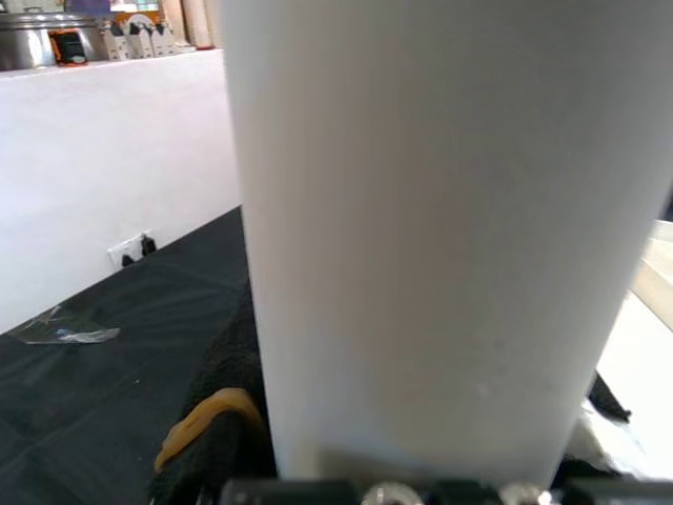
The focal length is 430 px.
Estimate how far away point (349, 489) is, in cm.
6.2
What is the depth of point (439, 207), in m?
0.046
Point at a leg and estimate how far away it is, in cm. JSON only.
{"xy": [421, 233], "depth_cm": 4.8}
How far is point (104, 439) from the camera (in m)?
0.302
